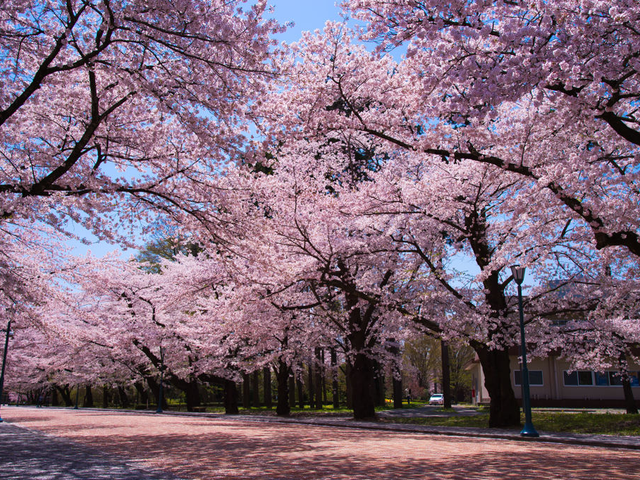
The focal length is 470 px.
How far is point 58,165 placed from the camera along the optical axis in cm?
1024

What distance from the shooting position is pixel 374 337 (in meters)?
21.4

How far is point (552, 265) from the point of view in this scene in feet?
54.2

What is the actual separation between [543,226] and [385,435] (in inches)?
294

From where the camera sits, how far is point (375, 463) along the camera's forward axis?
6.67 metres

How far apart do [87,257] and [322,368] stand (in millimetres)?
14613

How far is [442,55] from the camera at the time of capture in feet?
24.4

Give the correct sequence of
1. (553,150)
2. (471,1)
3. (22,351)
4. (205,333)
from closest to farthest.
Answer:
(471,1) < (553,150) < (205,333) < (22,351)

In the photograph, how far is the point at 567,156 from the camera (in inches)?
433

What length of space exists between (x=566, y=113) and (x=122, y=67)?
736 centimetres

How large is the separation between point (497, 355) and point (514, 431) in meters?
2.28

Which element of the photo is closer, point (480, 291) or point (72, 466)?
point (72, 466)

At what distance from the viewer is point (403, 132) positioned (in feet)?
35.1

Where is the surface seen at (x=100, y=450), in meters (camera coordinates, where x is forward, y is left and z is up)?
(8.46, 3.91, -3.76)

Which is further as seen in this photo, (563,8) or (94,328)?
(94,328)

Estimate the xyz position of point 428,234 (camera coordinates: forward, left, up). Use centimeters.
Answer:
(1670, -388, 20)

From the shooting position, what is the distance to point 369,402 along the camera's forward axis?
1914 cm

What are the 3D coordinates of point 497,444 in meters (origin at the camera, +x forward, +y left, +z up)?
(10.33, -3.92, -4.52)

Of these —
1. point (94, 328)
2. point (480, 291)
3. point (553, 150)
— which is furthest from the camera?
point (94, 328)

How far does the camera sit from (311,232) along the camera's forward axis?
16.8m

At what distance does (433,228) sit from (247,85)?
10033 mm

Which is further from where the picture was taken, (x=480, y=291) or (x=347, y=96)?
(x=480, y=291)

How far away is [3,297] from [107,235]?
10917mm
